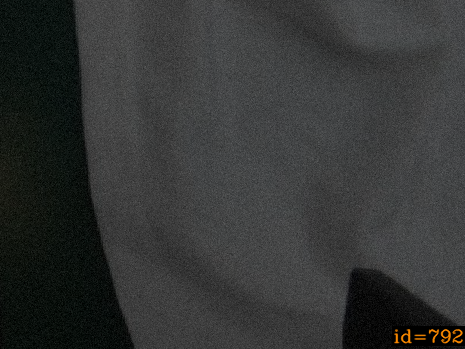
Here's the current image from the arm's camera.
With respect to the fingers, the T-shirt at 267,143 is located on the right.
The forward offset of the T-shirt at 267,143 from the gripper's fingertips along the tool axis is 10.8 centimeters.
